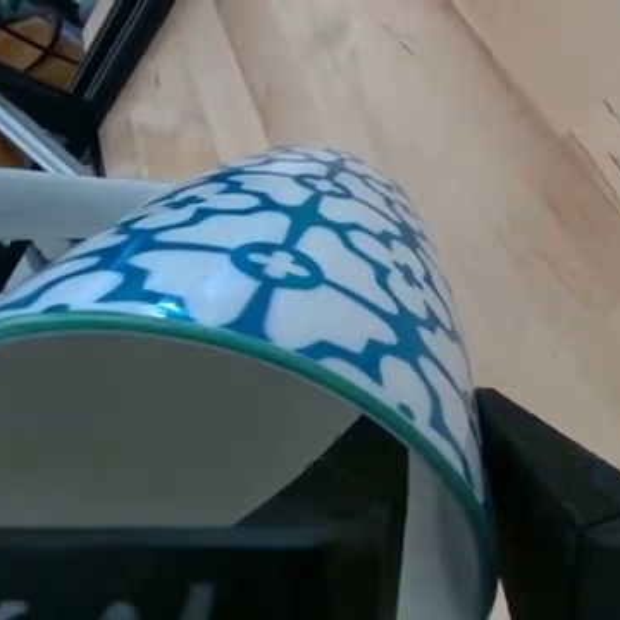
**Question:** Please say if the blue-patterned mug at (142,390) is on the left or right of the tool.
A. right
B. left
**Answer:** B

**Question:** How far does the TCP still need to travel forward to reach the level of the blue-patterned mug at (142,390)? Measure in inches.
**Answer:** 0.5 inches

